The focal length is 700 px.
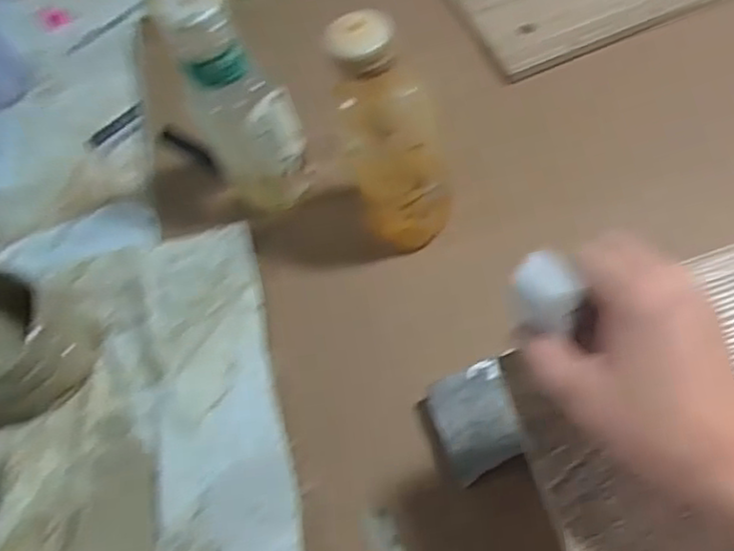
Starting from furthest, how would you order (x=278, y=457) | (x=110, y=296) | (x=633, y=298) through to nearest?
(x=110, y=296), (x=278, y=457), (x=633, y=298)

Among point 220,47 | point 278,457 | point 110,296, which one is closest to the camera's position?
point 220,47

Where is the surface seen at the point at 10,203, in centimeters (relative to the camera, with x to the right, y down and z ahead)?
(-29.9, -6.7, 68.5)

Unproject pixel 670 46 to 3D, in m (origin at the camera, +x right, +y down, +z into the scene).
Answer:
(0.312, -0.237, 0.658)

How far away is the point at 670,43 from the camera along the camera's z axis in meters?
0.657

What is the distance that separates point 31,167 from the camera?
705 mm

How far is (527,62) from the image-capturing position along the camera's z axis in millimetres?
640

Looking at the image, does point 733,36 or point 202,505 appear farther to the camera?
point 733,36

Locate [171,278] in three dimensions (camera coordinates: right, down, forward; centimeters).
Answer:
(-14.4, -0.1, 58.7)

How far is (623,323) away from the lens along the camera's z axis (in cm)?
28.3

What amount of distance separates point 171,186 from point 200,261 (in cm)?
8.1

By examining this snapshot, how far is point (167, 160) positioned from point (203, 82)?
0.188m

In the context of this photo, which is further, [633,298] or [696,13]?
[696,13]

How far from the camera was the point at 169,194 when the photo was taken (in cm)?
62.7

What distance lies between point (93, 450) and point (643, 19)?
0.613 m

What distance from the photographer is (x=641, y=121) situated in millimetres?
665

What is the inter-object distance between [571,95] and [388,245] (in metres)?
0.246

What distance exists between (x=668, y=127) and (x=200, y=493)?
1.742ft

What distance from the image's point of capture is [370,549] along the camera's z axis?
0.479m

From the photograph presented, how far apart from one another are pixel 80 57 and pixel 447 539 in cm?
57.6

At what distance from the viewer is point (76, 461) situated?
21.96 inches

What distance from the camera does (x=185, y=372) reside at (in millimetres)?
556

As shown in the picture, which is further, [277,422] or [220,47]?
[277,422]
